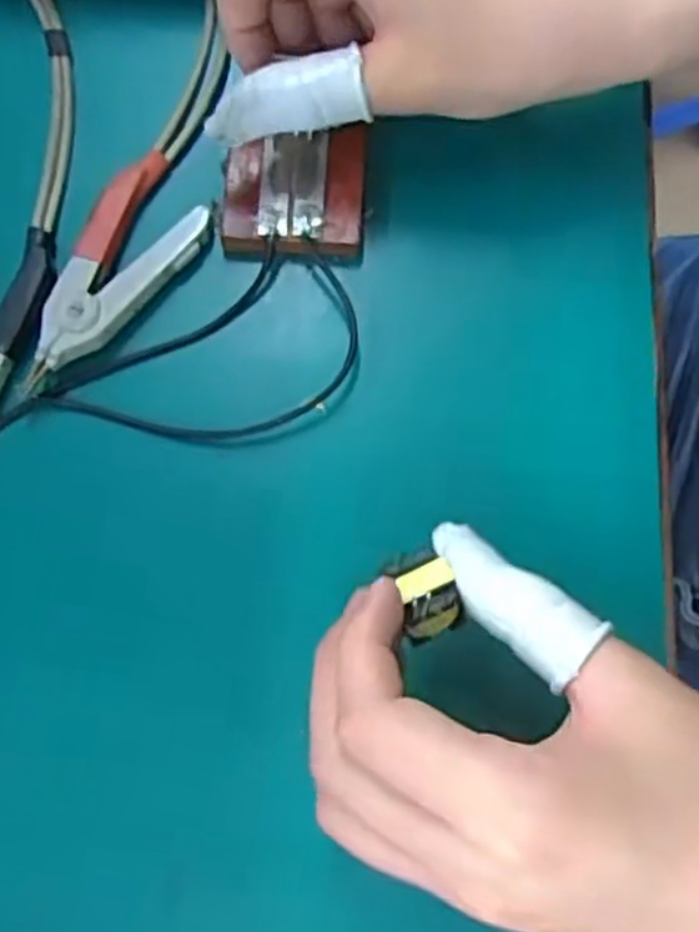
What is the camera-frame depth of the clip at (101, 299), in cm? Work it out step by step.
Edge pixels: (20, 392), (209, 208)
Physical size across the view ≈ 9.0 cm
Size in the image = √((209 - 20)² + (392 - 208)²) = 264 px
Focal length ≈ 910 px
Distance = focal length × physical size / size in the image = 910 × 9.0 / 264 = 31.0 cm
